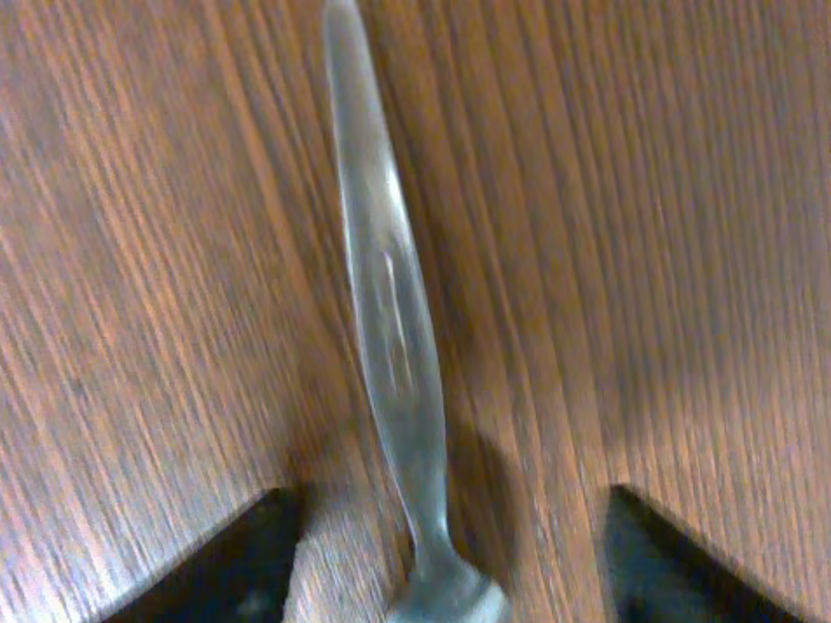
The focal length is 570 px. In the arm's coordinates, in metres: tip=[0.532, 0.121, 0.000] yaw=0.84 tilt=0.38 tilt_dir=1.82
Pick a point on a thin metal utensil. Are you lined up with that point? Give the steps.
Thin metal utensil: at (453, 599)
Where the gripper would land: (437, 494)
Error right in the image: about 0.004 m
Error up in the image: about -0.021 m
Image right, in the arm's axes = (cos(yaw), sin(yaw)) = (cos(0.84), sin(0.84)) = (0.667, 0.745)
Image up, in the arm's axes = (-sin(yaw), cos(yaw)) = (-0.745, 0.667)
Move = error right * image right + error up * image up = 0.004 * (0.667, 0.745) + (-0.021) * (-0.745, 0.667) = (0.018, -0.011) m
Goal = tip + move = (0.532, 0.121) + (0.018, -0.011) = (0.550, 0.110) m
Length of the move = sqrt(0.018^2 + (-0.011)^2) = 0.021 m
Lined up (within 0.02 m)? 0.021 >= 0.02, so no
